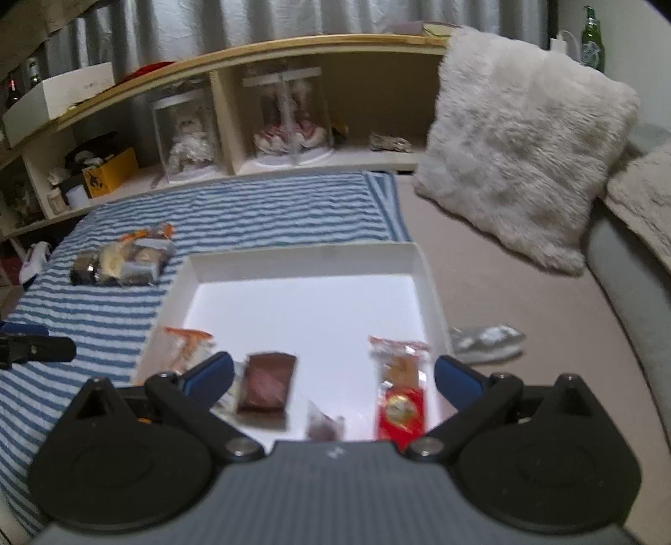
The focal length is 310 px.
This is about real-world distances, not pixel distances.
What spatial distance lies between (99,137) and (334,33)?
2.582 feet

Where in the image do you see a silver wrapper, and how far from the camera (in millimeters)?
(486,340), 342 millimeters

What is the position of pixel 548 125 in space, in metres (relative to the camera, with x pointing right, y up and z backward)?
(0.321, 0.238, -0.342)

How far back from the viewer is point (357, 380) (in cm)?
32.1

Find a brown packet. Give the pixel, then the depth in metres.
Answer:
(268,385), 0.304 metres

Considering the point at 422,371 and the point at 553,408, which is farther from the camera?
the point at 422,371

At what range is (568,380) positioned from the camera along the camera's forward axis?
0.071 meters

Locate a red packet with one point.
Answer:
[400,402]

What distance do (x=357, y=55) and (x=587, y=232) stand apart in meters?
0.711

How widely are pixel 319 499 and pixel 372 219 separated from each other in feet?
1.623

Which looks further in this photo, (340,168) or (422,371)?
(340,168)

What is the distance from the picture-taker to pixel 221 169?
0.693 meters

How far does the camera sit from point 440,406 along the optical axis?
283mm

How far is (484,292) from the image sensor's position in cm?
41.4

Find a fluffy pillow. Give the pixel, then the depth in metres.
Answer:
[520,142], 0.377 metres

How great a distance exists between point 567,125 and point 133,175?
3.666 feet

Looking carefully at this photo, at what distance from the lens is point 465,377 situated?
100 mm

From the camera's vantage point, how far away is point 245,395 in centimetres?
29.3

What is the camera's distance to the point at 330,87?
74.4 cm

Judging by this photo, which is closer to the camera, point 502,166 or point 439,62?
point 502,166

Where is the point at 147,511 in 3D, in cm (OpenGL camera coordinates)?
(-3.1, -3.7, -3.3)
